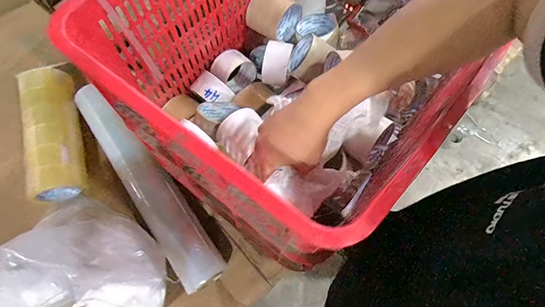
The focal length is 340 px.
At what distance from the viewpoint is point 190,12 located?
0.54 metres

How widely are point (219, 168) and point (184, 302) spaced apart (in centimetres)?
47.5

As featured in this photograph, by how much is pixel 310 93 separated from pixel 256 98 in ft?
0.87

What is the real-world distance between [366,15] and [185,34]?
366mm

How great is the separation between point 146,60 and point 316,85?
0.893 feet

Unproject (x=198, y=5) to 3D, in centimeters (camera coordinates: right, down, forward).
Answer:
(-11.8, -23.8, 54.0)

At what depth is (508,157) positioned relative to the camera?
1538 millimetres

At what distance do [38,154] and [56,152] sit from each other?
32 mm

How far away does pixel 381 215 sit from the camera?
311 millimetres

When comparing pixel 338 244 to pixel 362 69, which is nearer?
pixel 338 244

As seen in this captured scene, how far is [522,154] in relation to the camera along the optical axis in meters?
1.54

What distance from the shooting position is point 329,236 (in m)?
0.30

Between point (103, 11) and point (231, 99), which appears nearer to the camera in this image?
point (103, 11)

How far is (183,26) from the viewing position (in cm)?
54.9

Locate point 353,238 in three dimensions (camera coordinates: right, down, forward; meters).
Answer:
(0.074, 0.077, 0.303)

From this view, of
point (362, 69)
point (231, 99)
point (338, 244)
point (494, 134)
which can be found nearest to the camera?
point (338, 244)

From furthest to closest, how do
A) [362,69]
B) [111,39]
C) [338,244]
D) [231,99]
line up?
[231,99]
[111,39]
[362,69]
[338,244]

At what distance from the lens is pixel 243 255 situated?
0.72 meters

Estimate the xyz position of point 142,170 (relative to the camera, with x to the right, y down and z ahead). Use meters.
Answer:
(-0.268, 0.035, 0.714)

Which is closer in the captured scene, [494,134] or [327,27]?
[327,27]

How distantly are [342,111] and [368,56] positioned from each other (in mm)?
70

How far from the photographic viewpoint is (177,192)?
2.373ft

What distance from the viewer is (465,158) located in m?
1.53
